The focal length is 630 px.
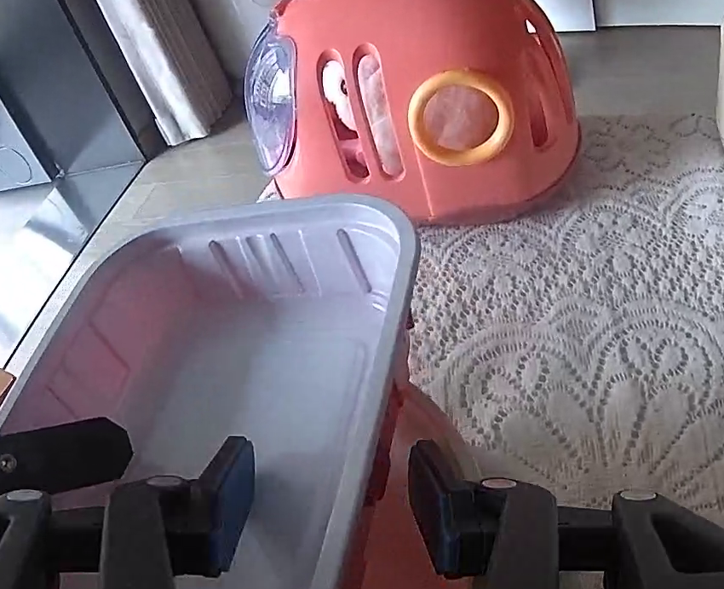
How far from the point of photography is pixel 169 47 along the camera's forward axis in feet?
4.439

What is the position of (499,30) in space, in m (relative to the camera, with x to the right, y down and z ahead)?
(0.079, -0.148, 0.330)

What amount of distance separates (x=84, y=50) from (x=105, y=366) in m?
1.367

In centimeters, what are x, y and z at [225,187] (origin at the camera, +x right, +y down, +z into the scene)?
(-28.9, -22.7, 132.0)

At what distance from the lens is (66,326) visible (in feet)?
0.532

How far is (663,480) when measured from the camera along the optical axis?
25.9 cm

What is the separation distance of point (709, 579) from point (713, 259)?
12.77 inches

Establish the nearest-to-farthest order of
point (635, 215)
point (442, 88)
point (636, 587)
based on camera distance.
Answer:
1. point (636, 587)
2. point (442, 88)
3. point (635, 215)

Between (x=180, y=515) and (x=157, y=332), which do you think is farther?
(x=157, y=332)

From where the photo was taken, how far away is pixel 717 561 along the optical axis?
0.068 m

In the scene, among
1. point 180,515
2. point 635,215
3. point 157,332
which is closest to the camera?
point 180,515

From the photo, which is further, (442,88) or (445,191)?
(445,191)

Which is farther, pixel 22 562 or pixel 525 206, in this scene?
pixel 525 206

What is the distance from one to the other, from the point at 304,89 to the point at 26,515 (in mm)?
323

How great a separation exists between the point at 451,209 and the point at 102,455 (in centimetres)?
28.0

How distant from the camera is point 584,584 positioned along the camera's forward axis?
9.16 inches

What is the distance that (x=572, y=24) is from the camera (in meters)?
1.381

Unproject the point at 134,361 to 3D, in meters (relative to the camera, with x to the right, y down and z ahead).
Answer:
(-0.067, 0.020, 0.180)

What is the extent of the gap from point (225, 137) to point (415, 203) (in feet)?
3.896

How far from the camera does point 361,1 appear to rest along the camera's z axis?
0.343 m

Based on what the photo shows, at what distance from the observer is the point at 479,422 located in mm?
310

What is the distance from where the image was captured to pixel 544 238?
1.267 feet

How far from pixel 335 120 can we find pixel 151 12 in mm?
1159
